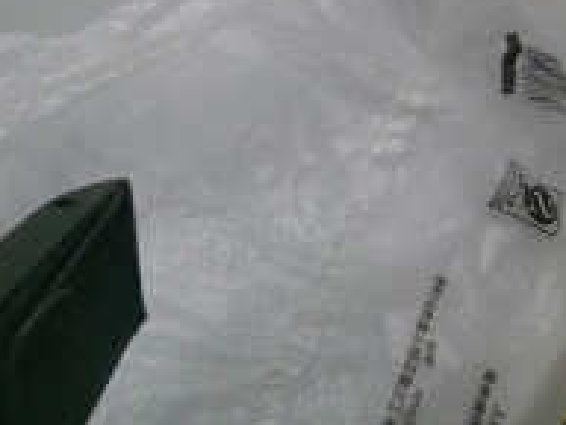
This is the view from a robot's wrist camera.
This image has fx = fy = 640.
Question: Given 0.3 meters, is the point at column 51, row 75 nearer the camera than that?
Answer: yes

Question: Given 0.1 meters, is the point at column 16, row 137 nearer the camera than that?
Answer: no

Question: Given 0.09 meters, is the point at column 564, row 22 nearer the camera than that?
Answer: no

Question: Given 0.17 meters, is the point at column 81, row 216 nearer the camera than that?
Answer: yes

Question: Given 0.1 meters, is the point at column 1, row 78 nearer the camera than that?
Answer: no

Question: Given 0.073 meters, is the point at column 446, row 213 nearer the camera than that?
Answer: no

